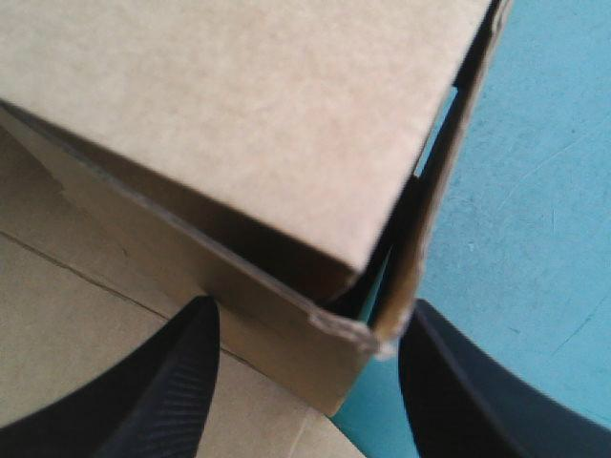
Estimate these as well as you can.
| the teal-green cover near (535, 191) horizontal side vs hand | Right. |
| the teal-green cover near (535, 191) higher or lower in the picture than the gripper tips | Higher. |
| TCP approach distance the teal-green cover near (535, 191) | 15.0 centimeters. |
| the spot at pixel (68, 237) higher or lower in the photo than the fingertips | Higher. |
